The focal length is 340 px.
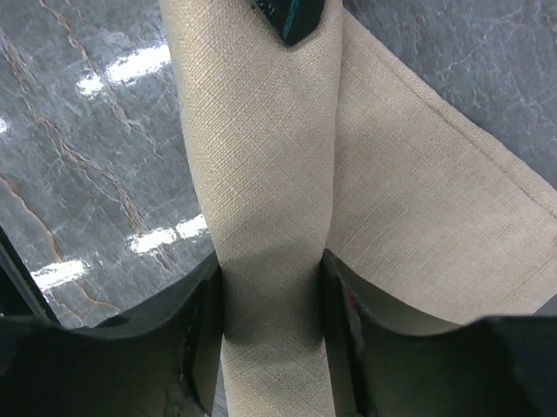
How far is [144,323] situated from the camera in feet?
0.239

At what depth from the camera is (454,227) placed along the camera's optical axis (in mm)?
150

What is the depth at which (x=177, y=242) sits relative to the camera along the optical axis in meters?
0.154

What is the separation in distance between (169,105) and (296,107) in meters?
0.058

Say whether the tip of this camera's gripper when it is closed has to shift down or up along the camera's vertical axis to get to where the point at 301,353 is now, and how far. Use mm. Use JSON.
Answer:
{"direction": "down", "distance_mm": 33}

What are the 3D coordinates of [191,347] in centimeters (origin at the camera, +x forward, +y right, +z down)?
(8.4, -2.1, 3.4)

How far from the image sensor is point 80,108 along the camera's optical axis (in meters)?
0.137

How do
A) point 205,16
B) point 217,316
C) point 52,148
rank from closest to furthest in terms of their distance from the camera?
1. point 205,16
2. point 217,316
3. point 52,148

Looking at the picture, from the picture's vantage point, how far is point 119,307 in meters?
0.164

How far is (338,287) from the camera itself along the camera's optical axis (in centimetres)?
10.2

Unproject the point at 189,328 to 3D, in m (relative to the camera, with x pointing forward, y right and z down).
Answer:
(0.082, -0.021, 0.029)

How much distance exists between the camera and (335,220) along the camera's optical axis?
0.150 meters

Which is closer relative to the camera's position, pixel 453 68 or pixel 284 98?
pixel 284 98

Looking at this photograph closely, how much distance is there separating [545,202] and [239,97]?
5.48 inches

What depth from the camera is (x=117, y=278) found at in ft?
0.521

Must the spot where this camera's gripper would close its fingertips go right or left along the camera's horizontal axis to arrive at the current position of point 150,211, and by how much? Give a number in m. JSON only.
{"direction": "left", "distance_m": 0.054}

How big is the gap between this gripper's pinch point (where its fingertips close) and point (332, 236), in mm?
28

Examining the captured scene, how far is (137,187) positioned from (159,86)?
4.3 centimetres

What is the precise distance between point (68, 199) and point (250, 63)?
0.339 feet

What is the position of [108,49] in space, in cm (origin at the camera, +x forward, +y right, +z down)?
(13.1, -6.5, -6.2)

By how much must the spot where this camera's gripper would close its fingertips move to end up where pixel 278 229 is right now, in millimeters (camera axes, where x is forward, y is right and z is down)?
(-33, 2, -14)

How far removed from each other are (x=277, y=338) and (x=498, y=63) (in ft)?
0.445

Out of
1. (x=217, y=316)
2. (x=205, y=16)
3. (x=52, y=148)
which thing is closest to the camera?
(x=205, y=16)

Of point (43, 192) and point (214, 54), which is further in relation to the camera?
point (43, 192)

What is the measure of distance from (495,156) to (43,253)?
205 mm

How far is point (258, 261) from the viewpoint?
11.8cm

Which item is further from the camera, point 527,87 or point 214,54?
point 527,87
